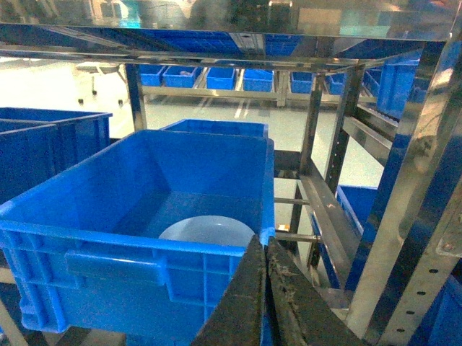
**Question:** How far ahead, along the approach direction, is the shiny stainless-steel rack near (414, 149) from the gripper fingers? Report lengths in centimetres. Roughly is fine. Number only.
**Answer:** 20

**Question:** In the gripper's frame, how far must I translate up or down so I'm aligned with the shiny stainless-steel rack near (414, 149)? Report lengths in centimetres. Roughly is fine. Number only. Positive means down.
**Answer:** 5

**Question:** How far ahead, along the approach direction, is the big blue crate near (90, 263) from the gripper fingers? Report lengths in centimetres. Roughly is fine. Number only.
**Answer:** 13

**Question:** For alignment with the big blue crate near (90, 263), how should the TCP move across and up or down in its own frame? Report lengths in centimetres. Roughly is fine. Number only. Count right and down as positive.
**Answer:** -16, 15

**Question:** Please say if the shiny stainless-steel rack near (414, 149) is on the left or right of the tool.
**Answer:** right

